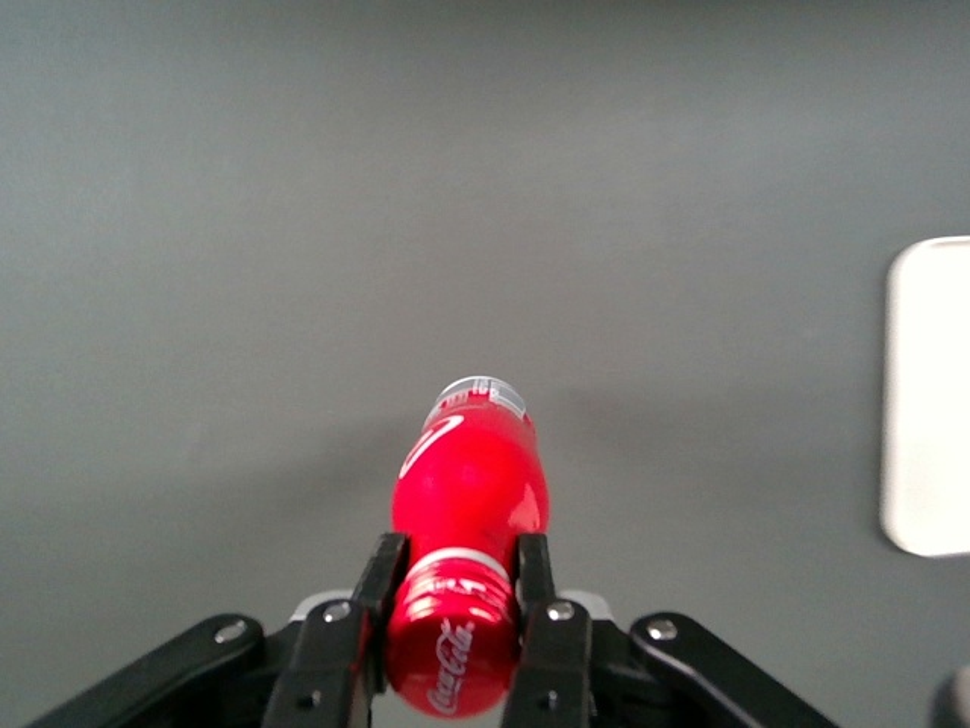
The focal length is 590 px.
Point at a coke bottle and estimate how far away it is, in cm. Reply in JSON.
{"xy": [463, 501], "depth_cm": 15.4}
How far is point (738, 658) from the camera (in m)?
0.093
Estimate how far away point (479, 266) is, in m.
0.414
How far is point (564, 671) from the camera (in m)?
0.087
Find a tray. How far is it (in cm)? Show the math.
Position in the image: (928, 393)
Edges: (924, 241), (924, 555)
Size in the image = 555 - 241 = 314 px
Actual size ≈ 25.7 cm
Distance = focal length · actual size / size in the image = 590 · 25.7 / 314 = 48.3 cm
